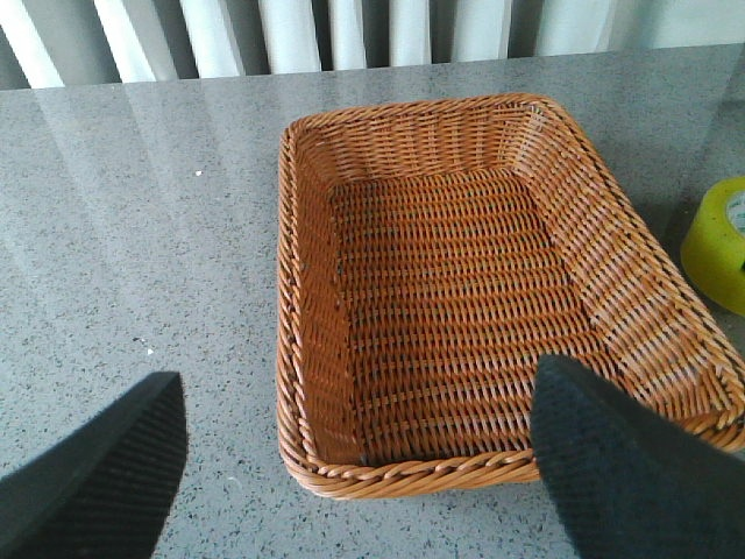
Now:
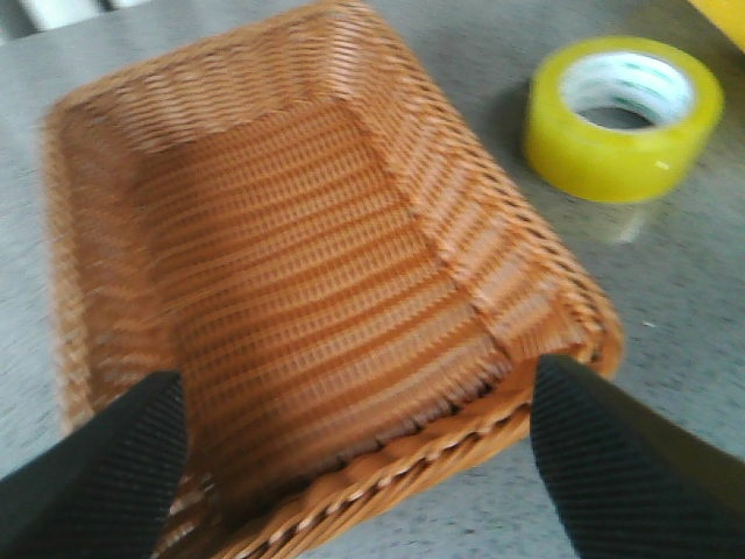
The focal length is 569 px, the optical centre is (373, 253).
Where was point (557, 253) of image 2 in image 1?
[714, 332]
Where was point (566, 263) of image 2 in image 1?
[722, 342]
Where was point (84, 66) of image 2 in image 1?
[305, 106]
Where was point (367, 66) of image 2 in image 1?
[547, 152]
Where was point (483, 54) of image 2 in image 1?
[648, 171]
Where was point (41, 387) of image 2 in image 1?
[228, 330]
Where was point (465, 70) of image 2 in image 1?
[629, 180]
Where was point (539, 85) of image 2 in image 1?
[706, 203]
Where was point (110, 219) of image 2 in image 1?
[315, 217]
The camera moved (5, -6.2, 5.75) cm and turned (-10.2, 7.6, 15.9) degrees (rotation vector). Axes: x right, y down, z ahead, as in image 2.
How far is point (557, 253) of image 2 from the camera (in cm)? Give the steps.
Same point in image 1: (714, 332)
Lens distortion: small
Corrected for the turn = (714, 332) rotated by (10.2, -7.6, -15.9) degrees = (615, 149)
Disparity in y = 149 - 253 = -104 px
Pixels from centre = 149 - 253 = -104 px
Depth = (focal length × move down - pixels from centre × move ahead) / disparity = (569 × (-6.2) - (-104) × 5.75) / (-104) = (-3527.8 - (-598)) / (-104) = -2929.8 / (-104) = 28.2 cm
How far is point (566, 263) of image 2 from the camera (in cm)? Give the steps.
Same point in image 1: (722, 342)
Lens distortion: small
Corrected for the turn = (722, 342) rotated by (10.2, -7.6, -15.9) degrees = (623, 156)
Disparity in y = 156 - 263 = -107 px
Pixels from centre = 156 - 253 = -97 px
Depth = (focal length × move down - pixels from centre × move ahead) / disparity = (569 × (-6.2) - (-97) × 5.75) / (-107) = (-3527.8 - (-557.75)) / (-107) = -2970.05 / (-107) = 27.8 cm
